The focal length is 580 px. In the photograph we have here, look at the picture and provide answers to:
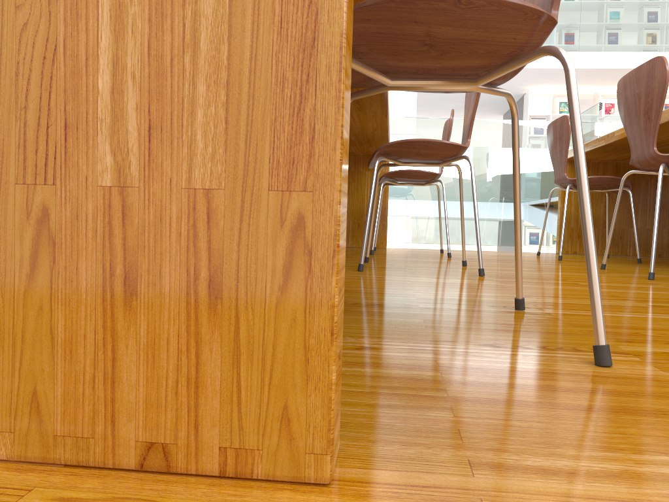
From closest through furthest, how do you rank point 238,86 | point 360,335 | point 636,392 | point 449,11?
point 238,86 → point 636,392 → point 449,11 → point 360,335

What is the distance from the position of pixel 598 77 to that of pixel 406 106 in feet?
9.23

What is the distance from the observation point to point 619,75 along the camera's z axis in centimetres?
815

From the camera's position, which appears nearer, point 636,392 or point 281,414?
point 281,414

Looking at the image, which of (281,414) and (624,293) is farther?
(624,293)

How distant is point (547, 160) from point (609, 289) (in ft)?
7.39

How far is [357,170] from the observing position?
3429 mm

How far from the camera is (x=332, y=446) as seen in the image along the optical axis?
1.04 ft

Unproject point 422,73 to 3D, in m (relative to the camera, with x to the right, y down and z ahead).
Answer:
(0.12, -0.25, 0.81)

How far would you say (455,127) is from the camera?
11.6 ft

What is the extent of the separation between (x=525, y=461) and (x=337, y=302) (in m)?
0.16

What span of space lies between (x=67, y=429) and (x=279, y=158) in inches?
7.7

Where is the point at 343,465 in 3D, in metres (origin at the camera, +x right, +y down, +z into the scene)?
(0.01, 0.13, 0.35)

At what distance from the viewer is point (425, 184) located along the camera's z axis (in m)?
2.85

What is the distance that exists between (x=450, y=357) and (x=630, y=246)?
3.25 m

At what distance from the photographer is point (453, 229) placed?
3.55 m

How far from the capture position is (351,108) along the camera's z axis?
209 centimetres

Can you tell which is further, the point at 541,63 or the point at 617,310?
the point at 541,63

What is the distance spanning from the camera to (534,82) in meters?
8.66

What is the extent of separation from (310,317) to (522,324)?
25.2 inches

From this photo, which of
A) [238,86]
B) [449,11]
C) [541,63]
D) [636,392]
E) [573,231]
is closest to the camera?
[238,86]

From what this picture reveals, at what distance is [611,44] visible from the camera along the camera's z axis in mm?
7898

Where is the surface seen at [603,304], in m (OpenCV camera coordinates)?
(0.53, 0.11, 1.15)
